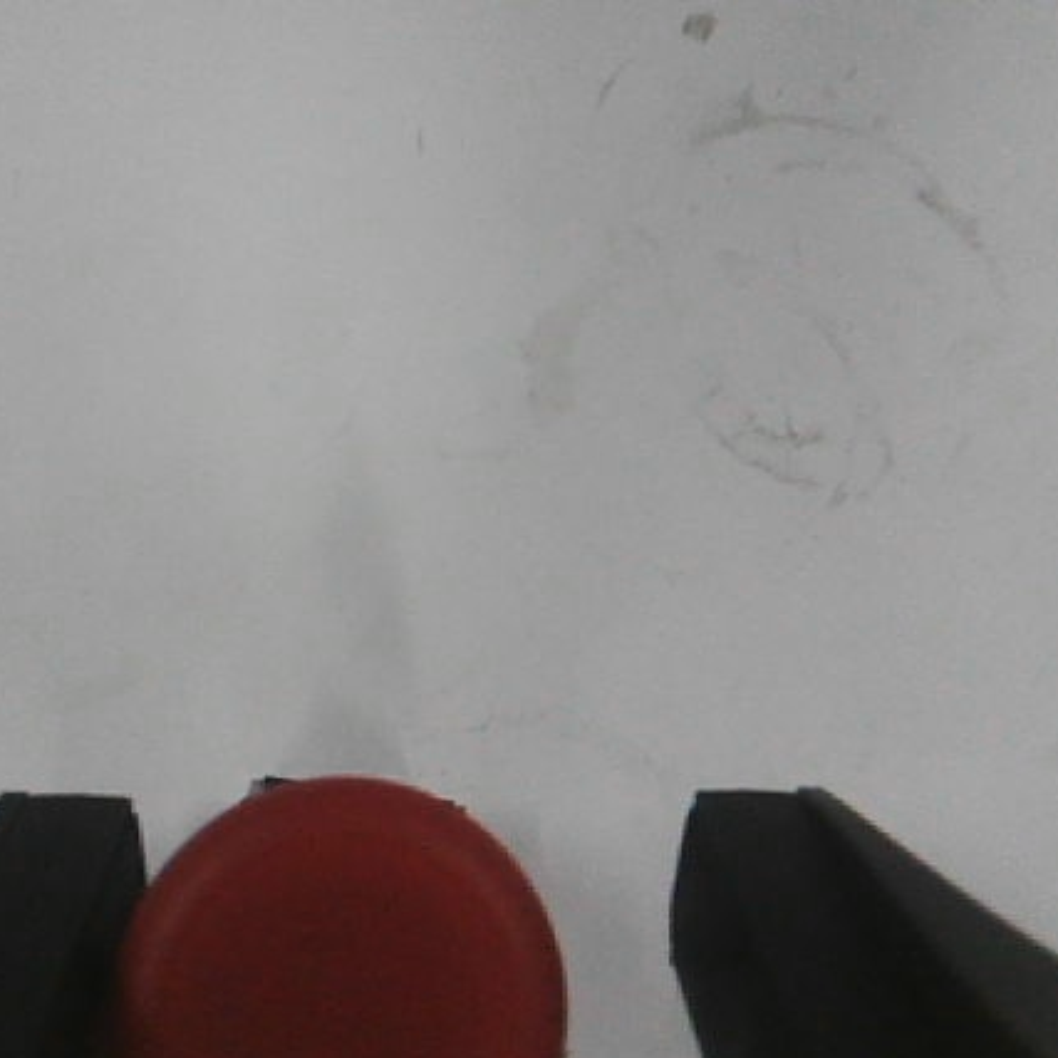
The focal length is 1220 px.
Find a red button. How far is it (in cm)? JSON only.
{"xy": [340, 989], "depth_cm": 10.0}
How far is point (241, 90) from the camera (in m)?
0.197
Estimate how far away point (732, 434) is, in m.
0.196
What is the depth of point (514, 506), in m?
0.191
